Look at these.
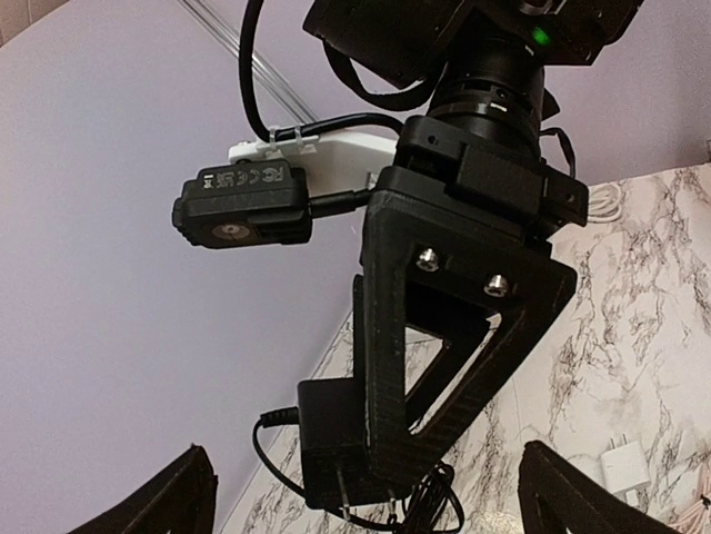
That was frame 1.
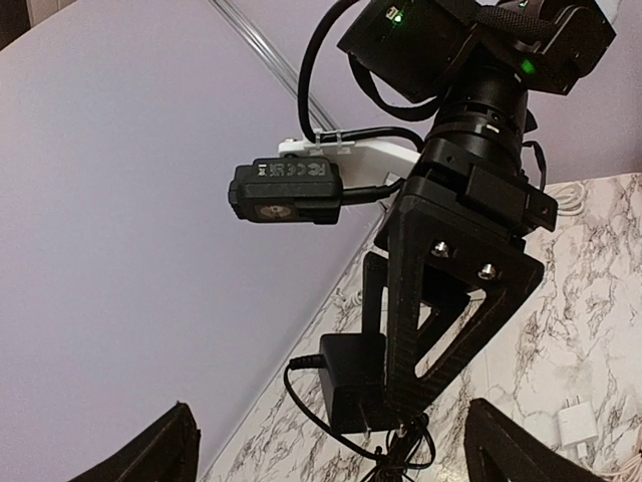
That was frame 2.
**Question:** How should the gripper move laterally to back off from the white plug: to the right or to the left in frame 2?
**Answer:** left

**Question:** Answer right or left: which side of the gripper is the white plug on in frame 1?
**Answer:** right

